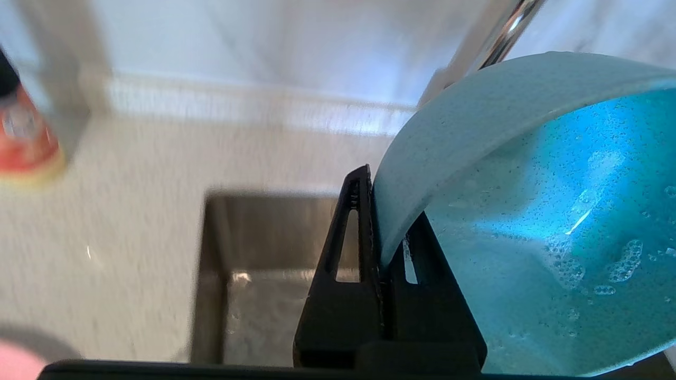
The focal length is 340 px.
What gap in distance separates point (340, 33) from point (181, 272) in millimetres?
299

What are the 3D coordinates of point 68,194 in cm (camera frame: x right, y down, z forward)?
(-26.8, -0.1, 33.7)

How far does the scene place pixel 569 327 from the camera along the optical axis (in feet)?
0.499

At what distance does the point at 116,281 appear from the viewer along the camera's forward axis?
0.319m

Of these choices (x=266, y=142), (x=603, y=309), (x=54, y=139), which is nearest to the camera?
(x=603, y=309)

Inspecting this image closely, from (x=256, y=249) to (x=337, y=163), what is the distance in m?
0.155

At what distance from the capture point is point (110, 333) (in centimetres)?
29.5

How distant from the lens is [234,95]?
1.323ft

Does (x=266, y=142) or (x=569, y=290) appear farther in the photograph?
(x=266, y=142)

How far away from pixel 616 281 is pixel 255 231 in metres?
0.347

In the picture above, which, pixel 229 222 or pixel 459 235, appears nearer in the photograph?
pixel 459 235

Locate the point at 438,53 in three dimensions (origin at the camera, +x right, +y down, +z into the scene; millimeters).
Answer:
(122, -174, 418)

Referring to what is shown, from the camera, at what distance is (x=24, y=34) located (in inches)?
13.14

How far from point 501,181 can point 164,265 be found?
0.312 m

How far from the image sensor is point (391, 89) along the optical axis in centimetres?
45.8

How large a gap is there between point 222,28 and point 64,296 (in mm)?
297

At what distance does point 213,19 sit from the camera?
345 mm

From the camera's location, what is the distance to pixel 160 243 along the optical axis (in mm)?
340

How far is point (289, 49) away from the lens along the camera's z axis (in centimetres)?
38.0

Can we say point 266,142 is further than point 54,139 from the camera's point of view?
Yes

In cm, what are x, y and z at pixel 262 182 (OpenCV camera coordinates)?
(-9.1, -1.5, 41.0)

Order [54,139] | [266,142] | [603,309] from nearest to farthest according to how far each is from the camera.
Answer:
1. [603,309]
2. [54,139]
3. [266,142]

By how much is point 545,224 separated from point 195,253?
0.305m
